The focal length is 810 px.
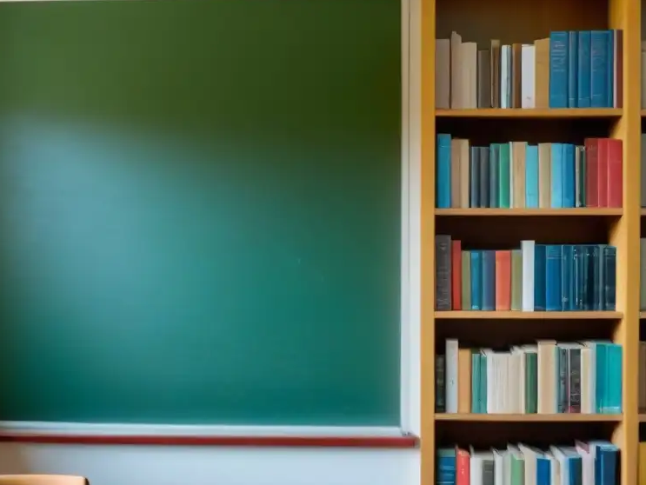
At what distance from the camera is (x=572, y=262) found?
3.45 meters

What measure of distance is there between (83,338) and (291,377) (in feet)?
3.26

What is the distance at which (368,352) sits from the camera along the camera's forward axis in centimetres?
375

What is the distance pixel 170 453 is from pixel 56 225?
3.89 feet

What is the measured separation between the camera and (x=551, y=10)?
368cm

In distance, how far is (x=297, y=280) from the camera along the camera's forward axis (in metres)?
3.76

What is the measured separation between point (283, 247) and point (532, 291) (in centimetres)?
113

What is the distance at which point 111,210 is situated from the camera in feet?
12.4

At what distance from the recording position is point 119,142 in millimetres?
3780

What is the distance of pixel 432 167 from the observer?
134 inches

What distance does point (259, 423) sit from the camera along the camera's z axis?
3.78 m

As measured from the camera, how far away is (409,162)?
12.2 feet

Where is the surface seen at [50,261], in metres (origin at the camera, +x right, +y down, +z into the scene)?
(-1.28, 0.09, 3.81)

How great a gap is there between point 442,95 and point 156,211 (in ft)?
4.61

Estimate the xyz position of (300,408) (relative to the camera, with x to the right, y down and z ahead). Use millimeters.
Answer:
(-105, 771, 3768)

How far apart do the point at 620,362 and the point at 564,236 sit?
24.5 inches

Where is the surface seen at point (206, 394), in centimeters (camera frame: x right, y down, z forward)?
(-54, 71, 378)

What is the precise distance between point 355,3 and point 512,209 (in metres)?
1.19
